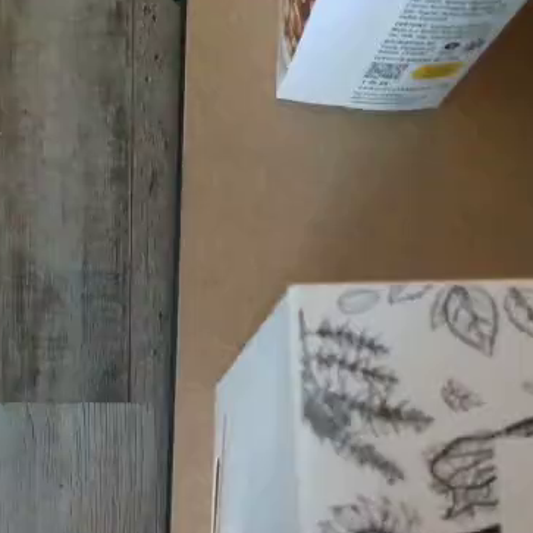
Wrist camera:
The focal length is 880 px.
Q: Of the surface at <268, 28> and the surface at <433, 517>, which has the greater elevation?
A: the surface at <433, 517>
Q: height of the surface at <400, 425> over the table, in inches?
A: 7.2 inches
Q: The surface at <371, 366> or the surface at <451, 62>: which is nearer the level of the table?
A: the surface at <451, 62>
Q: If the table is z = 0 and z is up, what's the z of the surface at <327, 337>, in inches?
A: 7.2 inches
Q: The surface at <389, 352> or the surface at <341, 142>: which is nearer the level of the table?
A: the surface at <341, 142>
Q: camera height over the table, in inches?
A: 11.6 inches
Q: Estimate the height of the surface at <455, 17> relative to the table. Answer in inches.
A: 2.7 inches
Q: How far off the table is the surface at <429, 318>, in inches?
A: 7.2 inches
